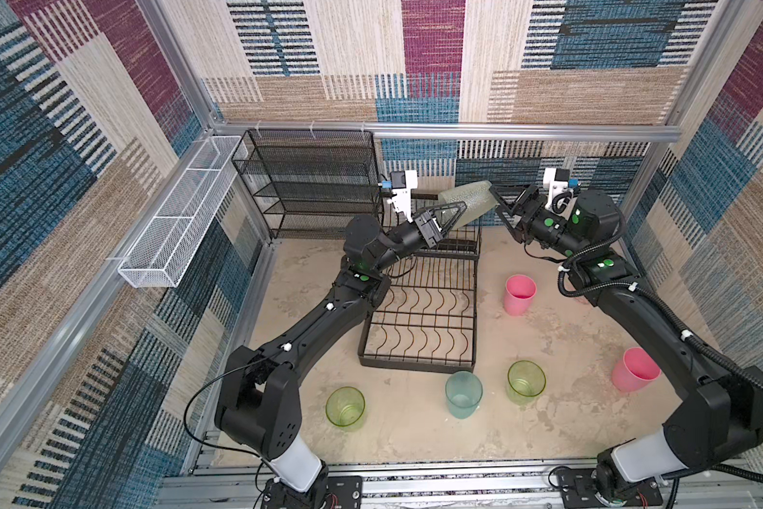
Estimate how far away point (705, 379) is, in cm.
43.8
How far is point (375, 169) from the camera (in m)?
1.019
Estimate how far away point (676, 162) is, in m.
0.982
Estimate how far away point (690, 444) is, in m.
0.458
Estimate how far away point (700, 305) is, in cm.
90.9
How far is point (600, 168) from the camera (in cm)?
110.8
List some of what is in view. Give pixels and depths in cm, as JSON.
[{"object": "green cup", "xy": [526, 379], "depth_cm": 89.7}, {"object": "teal frosted cup", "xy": [464, 392], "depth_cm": 86.2}, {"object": "black mesh shelf rack", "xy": [309, 183], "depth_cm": 112.8}, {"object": "opaque pink cup", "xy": [518, 296], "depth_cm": 94.3}]
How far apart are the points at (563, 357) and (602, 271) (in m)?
0.443
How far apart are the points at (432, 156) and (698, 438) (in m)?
0.875
